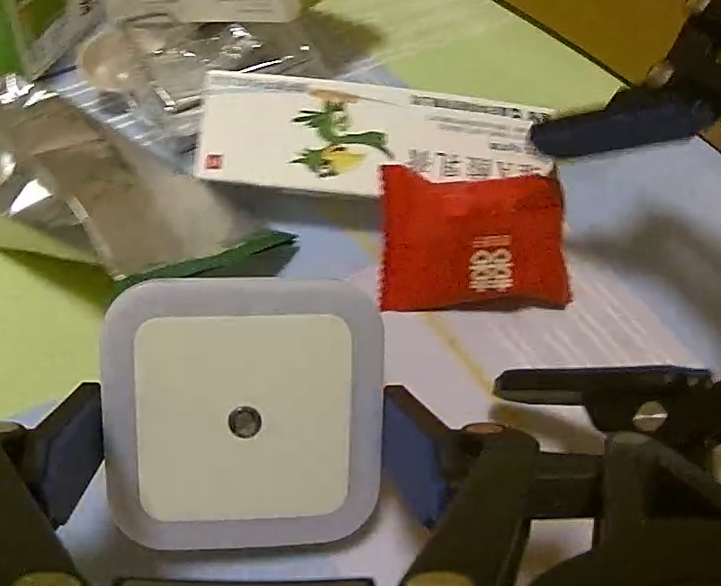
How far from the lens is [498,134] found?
22.8cm

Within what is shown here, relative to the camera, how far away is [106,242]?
16.4 cm

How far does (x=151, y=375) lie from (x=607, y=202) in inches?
7.93

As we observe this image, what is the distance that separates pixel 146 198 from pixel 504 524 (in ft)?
0.461

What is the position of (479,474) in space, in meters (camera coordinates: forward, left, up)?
(0.092, -0.017, -0.026)

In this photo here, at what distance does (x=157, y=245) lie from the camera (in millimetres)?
171

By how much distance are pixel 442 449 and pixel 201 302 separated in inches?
2.40

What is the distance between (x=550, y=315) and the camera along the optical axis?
0.744ft

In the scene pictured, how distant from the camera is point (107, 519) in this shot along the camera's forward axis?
0.544ft

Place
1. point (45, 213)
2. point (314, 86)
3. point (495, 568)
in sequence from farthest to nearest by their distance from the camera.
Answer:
point (314, 86) → point (45, 213) → point (495, 568)

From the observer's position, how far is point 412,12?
341 mm

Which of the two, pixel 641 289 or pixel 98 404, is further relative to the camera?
pixel 641 289

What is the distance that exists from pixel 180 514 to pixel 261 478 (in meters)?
0.020

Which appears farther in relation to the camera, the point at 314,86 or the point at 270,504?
the point at 314,86

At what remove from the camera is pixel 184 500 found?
14.1 centimetres

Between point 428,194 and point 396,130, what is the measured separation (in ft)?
0.090

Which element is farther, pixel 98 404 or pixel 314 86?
pixel 314 86

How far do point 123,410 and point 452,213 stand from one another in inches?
4.73

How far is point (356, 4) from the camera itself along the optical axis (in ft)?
1.110

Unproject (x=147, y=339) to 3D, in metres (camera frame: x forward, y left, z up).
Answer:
(0.139, 0.045, -0.010)

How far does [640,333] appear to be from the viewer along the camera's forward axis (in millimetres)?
227

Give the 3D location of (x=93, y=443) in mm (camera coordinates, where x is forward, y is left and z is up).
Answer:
(130, 55, -32)

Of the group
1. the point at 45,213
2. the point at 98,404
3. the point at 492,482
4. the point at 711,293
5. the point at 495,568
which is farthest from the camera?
the point at 711,293
